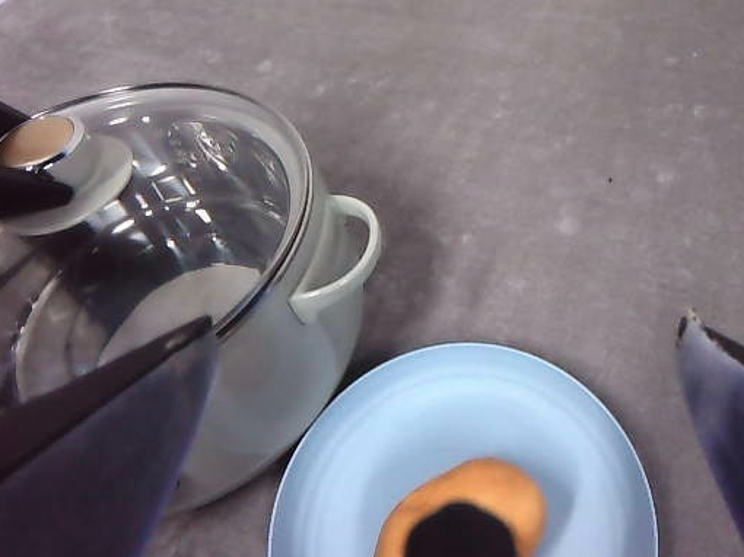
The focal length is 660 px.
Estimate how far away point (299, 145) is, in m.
0.366
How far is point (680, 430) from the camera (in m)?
0.382
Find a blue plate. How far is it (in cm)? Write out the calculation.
Pixel: (435, 407)
Opposite edges: (295, 452), (633, 452)
Span in the image = 633 − 295 = 338 px
Physical span ≈ 18.8 cm
Distance from the camera = focal length × physical span / span in the image = 660 × 18.8 / 338 = 36.7 cm
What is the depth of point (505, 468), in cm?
32.9
